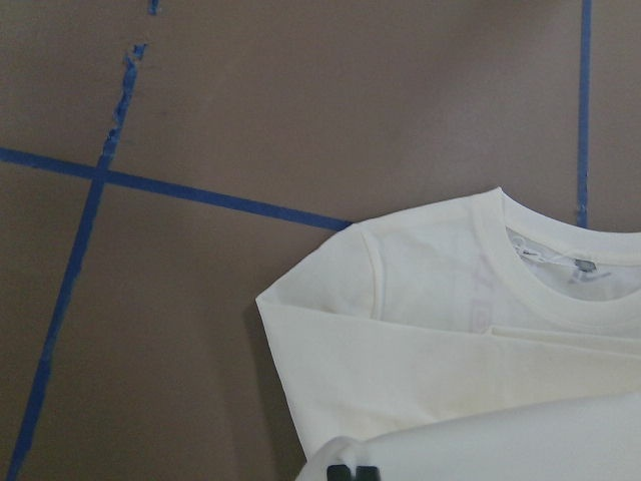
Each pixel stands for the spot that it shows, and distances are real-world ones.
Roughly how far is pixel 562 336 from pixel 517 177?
13.8 cm

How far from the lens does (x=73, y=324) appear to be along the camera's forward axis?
331mm

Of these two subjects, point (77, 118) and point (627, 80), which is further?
point (627, 80)

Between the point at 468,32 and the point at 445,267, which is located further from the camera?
the point at 468,32

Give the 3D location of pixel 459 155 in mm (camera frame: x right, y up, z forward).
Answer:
(119, 75, 402)

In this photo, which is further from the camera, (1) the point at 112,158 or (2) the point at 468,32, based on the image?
(2) the point at 468,32

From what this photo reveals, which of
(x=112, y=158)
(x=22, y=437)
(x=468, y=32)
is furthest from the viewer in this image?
(x=468, y=32)

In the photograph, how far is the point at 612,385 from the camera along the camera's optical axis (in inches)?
14.83

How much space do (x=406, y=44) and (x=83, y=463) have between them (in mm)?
417

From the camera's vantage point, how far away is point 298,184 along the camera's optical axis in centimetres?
37.6

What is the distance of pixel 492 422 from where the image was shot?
25.4 centimetres

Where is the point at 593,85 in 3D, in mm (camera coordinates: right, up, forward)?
(257, 149, 438)

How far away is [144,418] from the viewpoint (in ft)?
1.071

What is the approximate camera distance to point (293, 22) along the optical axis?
40.6cm

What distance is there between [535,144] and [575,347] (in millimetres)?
177

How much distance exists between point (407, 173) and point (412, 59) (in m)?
0.108

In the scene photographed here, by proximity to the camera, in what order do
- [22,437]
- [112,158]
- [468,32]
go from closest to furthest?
[22,437], [112,158], [468,32]

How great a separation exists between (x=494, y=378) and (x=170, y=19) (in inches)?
15.54

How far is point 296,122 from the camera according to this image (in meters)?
0.386

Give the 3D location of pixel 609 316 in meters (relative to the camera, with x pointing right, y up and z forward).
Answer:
(0.242, -0.061, 0.390)

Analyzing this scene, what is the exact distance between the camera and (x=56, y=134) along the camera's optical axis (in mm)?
357

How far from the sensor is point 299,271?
1.182ft

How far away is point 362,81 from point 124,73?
0.642 feet
